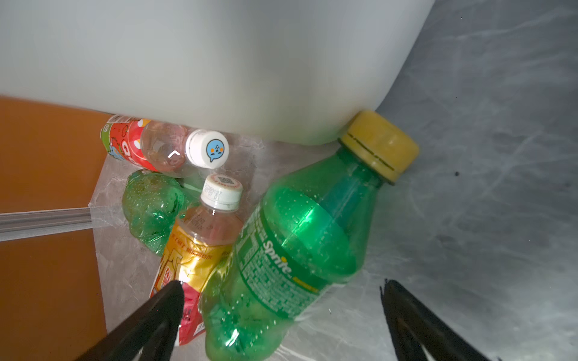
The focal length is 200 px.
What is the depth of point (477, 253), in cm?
9.6
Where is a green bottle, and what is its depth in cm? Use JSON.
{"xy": [155, 198], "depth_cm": 18.4}
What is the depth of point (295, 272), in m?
0.087
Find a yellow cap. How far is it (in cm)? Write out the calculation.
Location: (384, 147)
Edges: (352, 122), (408, 166)
Span in the image = √((408 - 352)² + (166 - 122)²) = 71 px
Physical span ≈ 2.8 cm
Distance from the camera = focal length × physical span / span in the image = 200 × 2.8 / 71 = 7.9 cm
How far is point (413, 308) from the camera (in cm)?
7.2
